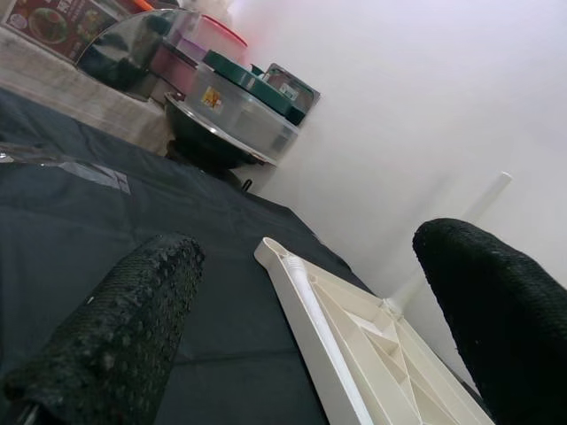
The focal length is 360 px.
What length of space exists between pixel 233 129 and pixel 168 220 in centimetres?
60.1

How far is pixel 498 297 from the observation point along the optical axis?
0.071 metres

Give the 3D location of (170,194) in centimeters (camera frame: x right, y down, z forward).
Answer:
(-20.5, -3.1, 64.5)

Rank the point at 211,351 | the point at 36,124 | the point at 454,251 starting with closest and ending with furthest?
the point at 454,251 → the point at 211,351 → the point at 36,124

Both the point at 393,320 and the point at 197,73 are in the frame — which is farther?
the point at 197,73

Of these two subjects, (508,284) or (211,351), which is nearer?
(508,284)

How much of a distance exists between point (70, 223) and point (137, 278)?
37.4cm

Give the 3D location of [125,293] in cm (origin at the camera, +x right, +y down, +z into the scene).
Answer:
(-2.9, 1.5, 6.5)

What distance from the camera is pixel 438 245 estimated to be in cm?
9.2

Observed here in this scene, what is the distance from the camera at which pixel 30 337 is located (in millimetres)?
241

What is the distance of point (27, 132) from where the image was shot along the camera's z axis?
0.522m

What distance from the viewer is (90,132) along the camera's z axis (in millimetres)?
688

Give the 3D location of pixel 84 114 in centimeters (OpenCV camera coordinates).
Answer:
(-62.5, -30.3, 111.5)

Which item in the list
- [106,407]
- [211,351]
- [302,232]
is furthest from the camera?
[302,232]

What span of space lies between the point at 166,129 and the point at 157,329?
127.9 cm

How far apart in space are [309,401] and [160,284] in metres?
0.359

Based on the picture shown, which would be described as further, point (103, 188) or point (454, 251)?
point (103, 188)

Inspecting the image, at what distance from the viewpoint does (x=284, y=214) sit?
3.550 feet

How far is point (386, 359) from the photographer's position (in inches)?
22.14

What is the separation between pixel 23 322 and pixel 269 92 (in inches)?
37.89

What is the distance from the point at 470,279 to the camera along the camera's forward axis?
0.261 feet

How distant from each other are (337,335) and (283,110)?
0.842 metres

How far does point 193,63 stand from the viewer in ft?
4.147
